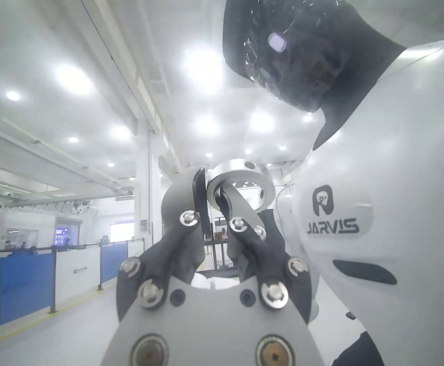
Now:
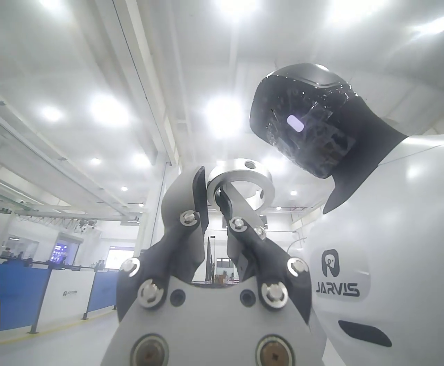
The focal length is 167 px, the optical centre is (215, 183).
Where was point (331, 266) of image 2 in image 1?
[324, 203]
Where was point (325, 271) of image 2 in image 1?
[317, 210]
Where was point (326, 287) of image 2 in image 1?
[319, 226]
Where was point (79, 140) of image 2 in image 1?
[49, 118]
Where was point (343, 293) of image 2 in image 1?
[339, 231]
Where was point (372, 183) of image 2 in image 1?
[370, 103]
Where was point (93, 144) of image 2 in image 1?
[65, 120]
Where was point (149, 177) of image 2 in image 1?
[133, 148]
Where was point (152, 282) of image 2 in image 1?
on the gripper
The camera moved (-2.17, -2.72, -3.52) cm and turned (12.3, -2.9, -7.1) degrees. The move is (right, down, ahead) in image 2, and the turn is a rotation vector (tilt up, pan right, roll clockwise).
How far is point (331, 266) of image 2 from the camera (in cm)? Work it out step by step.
Same point in image 1: (324, 203)
Lens distortion: too large to triangulate
Depth by eye ≈ 18.9 cm
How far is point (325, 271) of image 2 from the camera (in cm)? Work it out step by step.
Same point in image 1: (317, 210)
Lens distortion: too large to triangulate
Depth by eye ≈ 19.7 cm
